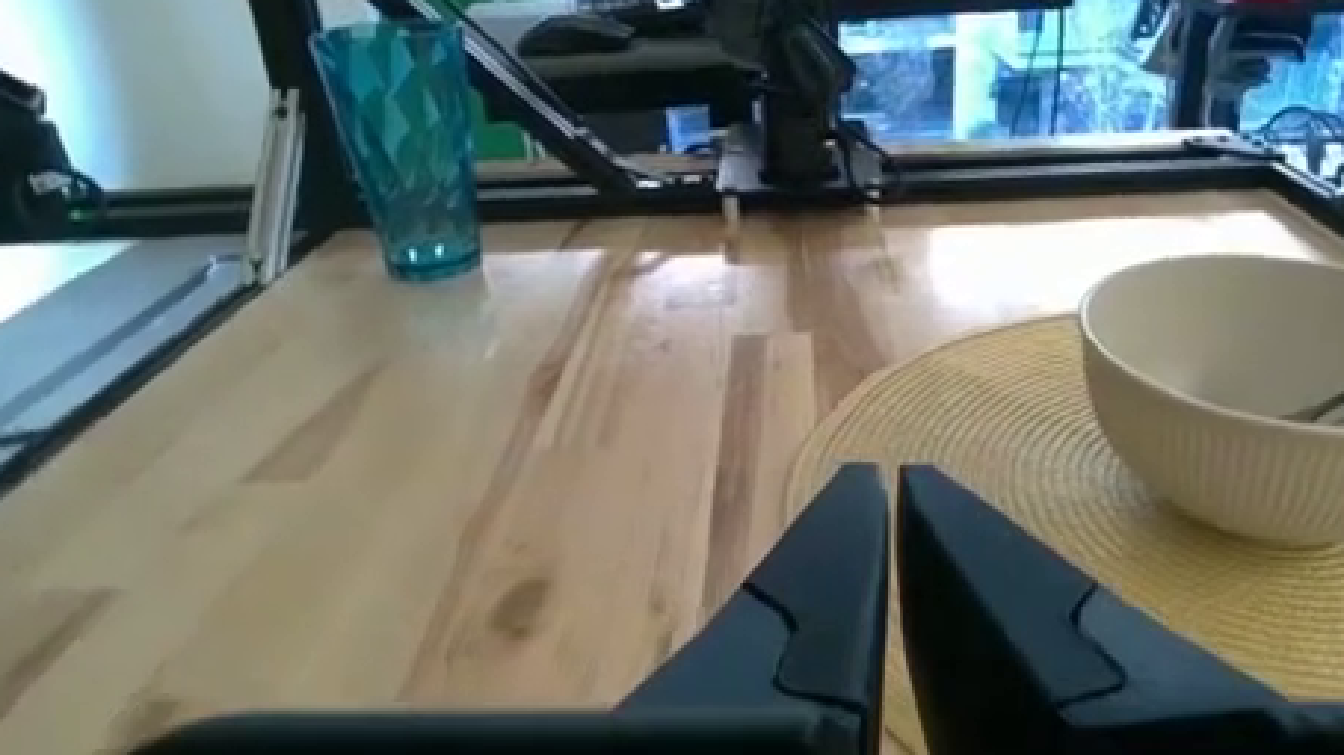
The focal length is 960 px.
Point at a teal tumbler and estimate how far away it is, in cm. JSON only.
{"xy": [392, 69], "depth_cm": 58.5}
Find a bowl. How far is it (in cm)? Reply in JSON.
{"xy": [1227, 336], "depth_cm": 41.6}
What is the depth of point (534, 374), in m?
0.510
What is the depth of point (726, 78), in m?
1.050
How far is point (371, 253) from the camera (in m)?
0.688
